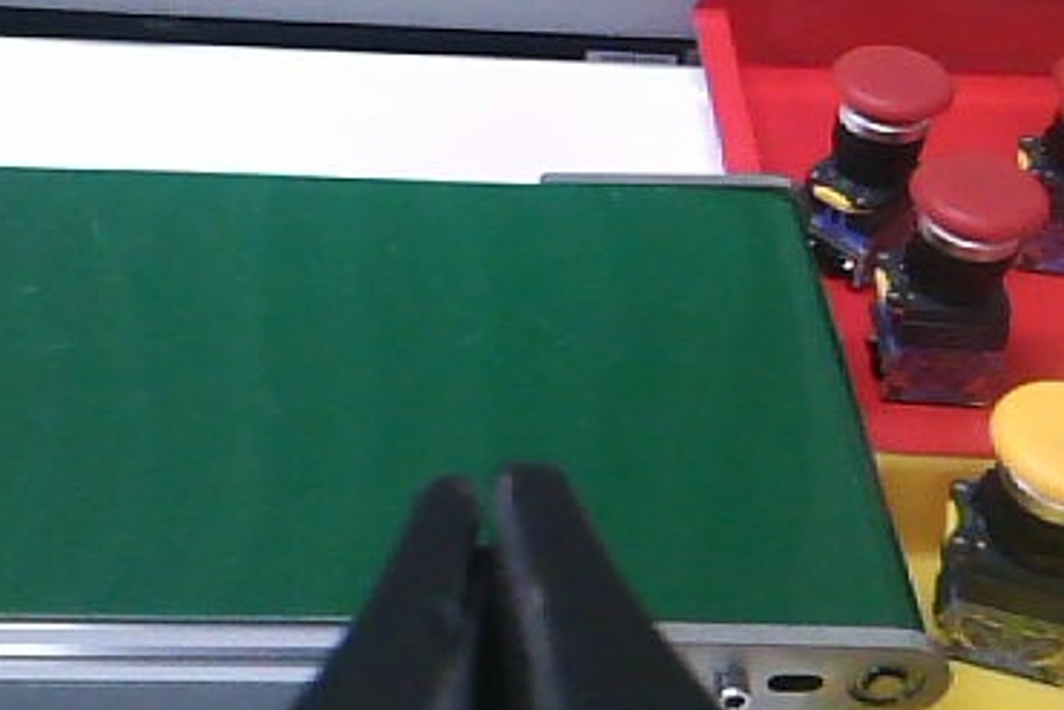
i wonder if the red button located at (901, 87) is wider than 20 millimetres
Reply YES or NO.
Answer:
YES
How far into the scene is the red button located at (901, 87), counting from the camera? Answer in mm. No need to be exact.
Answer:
446 millimetres
